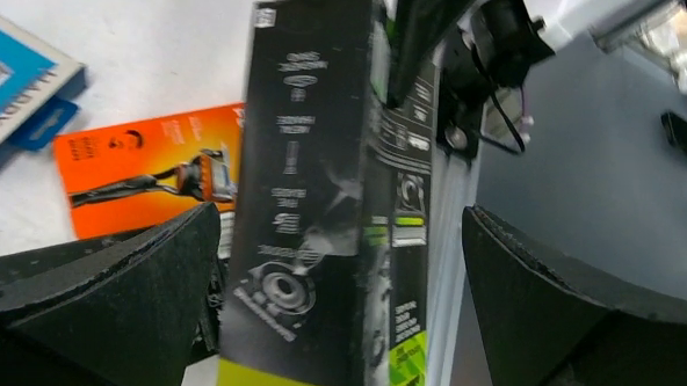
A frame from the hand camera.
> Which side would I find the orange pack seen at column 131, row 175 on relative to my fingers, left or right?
left
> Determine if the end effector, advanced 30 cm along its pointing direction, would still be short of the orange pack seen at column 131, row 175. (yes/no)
no
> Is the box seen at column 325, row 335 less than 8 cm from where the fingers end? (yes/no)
yes
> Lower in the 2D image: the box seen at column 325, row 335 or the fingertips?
the box seen at column 325, row 335
